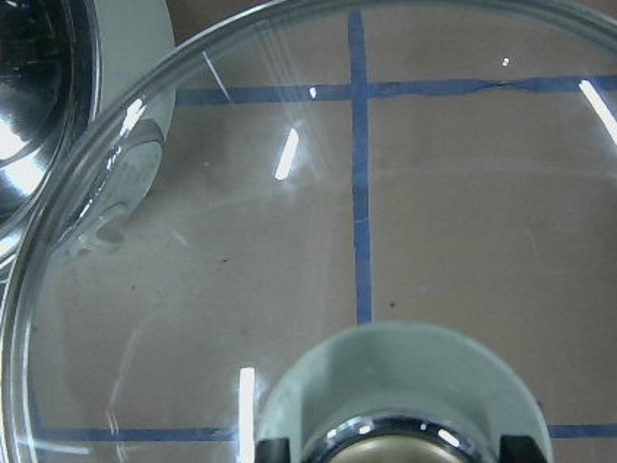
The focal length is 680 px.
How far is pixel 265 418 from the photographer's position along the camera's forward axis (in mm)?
173

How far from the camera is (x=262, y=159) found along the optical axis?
40.3 cm

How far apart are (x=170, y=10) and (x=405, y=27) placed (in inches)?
5.74

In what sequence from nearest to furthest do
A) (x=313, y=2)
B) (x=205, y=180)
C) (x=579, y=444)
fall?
(x=313, y=2), (x=205, y=180), (x=579, y=444)

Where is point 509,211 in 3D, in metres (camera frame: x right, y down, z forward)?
(0.129, -0.013, 0.428)

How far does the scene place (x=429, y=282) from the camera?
445 millimetres

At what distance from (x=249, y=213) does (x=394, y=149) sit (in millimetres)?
100

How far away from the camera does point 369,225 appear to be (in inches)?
17.38

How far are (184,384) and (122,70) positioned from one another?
0.661 ft

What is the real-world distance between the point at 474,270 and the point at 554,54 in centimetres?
14.4

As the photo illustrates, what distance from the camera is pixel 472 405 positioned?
153 millimetres

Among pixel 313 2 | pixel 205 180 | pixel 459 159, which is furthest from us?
pixel 459 159

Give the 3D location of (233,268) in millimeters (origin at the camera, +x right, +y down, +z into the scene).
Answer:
(-47, 23, 428)

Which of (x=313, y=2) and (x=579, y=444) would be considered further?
(x=579, y=444)

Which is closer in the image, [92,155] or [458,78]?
[92,155]

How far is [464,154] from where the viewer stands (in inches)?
16.65

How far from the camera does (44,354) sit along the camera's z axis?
214 millimetres

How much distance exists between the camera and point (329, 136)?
0.424 metres

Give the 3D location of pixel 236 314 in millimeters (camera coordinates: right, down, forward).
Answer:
(-46, 53, 437)

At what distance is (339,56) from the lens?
1.356 feet

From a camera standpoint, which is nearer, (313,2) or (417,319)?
(313,2)

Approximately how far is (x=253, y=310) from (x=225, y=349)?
0.030 meters

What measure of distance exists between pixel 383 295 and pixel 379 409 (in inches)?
12.18
